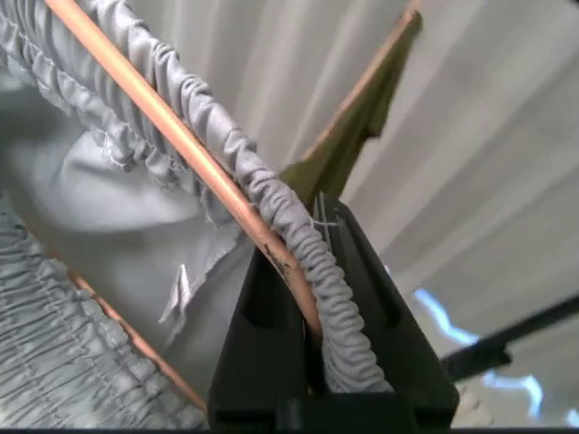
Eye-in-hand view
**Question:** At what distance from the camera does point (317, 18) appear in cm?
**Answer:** 107.2

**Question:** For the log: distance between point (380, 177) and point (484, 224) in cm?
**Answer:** 32.7

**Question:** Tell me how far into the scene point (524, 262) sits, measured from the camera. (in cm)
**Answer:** 114.2

